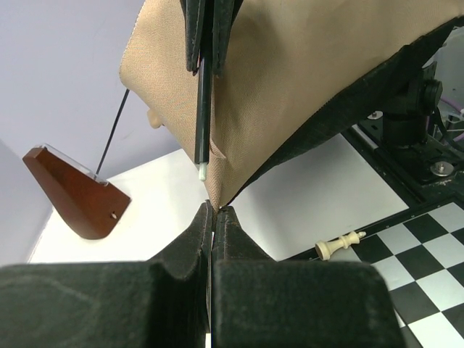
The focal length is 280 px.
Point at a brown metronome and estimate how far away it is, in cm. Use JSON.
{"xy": [89, 203], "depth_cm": 54.7}
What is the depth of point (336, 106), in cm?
23.8
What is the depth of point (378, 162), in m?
0.477
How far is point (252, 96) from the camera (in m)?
0.169
